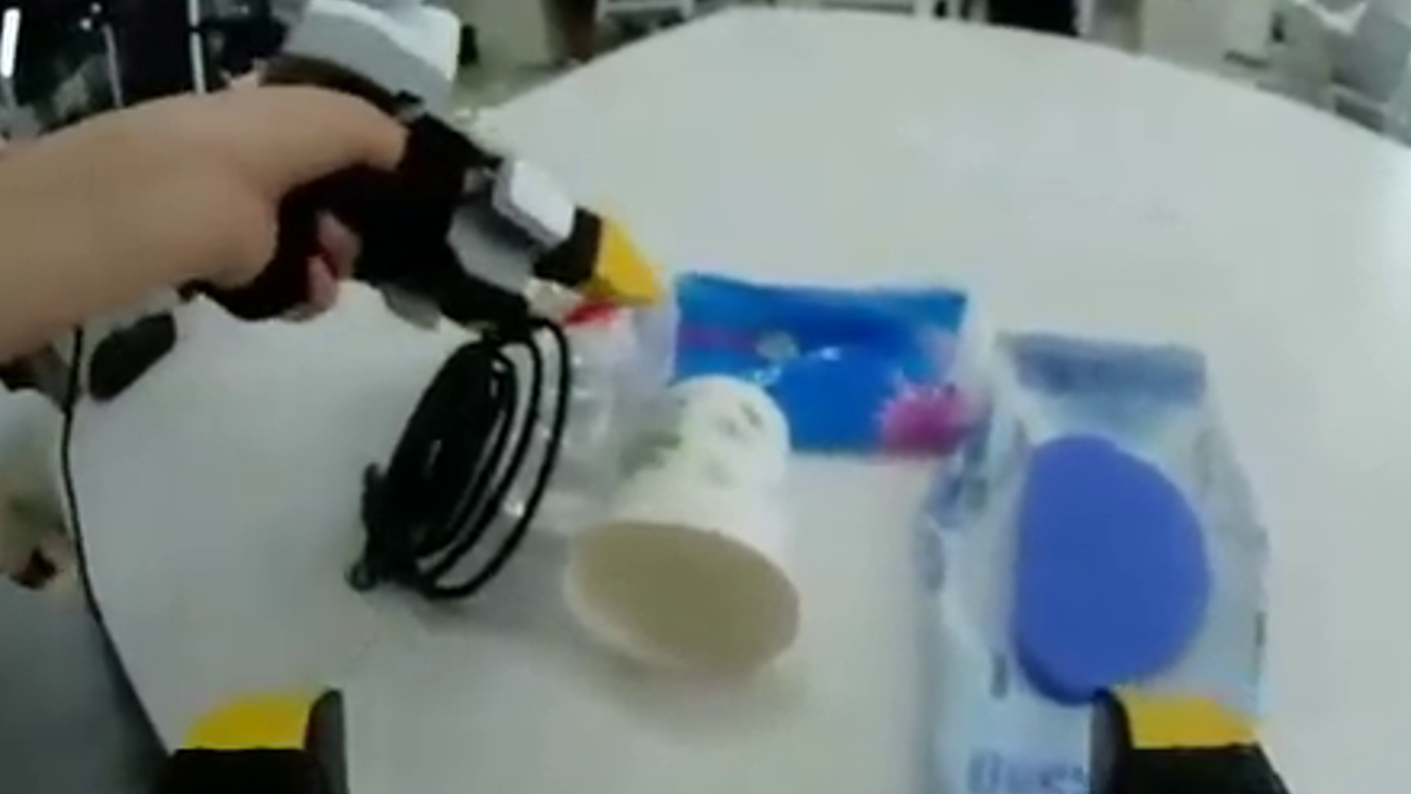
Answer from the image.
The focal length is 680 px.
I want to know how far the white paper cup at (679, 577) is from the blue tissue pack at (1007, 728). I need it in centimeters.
10.6 cm
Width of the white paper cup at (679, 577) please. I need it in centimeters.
5.4 cm
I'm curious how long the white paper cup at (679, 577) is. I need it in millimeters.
90 mm
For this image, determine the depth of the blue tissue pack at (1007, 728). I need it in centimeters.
16.8 cm
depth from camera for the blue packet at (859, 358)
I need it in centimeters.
28.5 cm
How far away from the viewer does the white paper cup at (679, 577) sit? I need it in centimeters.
18.1 cm
